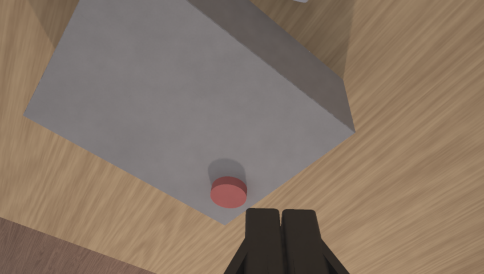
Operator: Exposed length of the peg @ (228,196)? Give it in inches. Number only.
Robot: 0.3
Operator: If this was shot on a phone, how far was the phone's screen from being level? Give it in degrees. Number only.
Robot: 41
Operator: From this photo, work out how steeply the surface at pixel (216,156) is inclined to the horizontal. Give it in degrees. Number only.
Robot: 0
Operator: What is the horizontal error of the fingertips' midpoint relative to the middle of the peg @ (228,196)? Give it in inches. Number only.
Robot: 5.2
